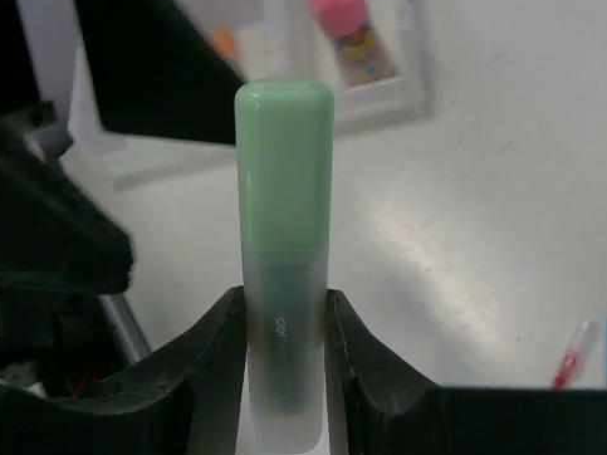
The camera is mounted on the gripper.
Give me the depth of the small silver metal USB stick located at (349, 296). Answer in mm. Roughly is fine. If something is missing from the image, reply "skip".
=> skip
green marker visible? Reply YES or NO.
=> YES
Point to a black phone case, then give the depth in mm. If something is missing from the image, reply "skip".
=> skip
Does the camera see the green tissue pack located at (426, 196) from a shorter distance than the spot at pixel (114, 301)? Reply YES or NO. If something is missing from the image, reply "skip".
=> skip
